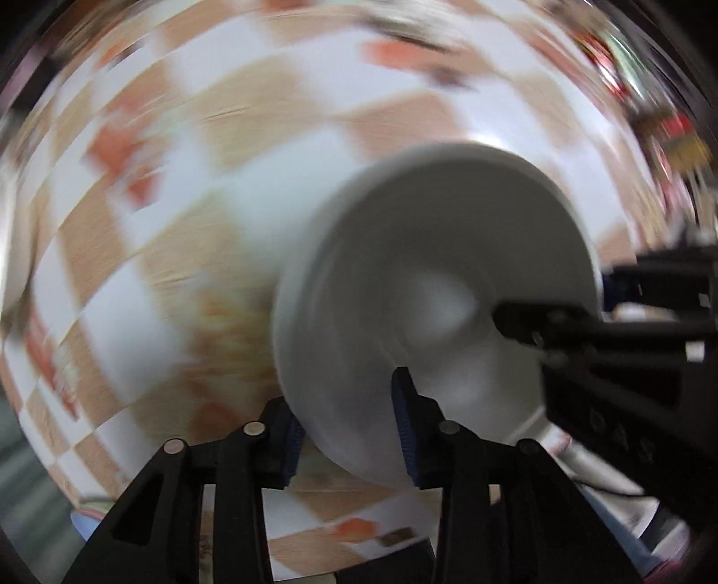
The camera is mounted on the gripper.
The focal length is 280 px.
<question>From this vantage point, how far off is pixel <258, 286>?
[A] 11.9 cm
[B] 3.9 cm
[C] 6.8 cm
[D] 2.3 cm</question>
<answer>[A] 11.9 cm</answer>
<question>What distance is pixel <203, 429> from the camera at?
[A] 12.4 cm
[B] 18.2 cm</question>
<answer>[A] 12.4 cm</answer>
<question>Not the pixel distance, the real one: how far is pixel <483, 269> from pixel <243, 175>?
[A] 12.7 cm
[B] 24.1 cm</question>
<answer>[A] 12.7 cm</answer>
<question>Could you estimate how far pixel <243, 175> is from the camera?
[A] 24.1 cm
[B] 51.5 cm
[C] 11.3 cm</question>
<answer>[C] 11.3 cm</answer>
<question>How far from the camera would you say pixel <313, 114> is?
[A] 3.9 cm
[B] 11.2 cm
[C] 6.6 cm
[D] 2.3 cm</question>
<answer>[B] 11.2 cm</answer>
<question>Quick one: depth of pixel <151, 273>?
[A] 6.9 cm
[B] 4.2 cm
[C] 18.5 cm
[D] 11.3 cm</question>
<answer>[D] 11.3 cm</answer>
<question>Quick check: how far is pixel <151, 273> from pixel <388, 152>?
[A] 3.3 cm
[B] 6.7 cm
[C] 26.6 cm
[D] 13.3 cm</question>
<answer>[D] 13.3 cm</answer>
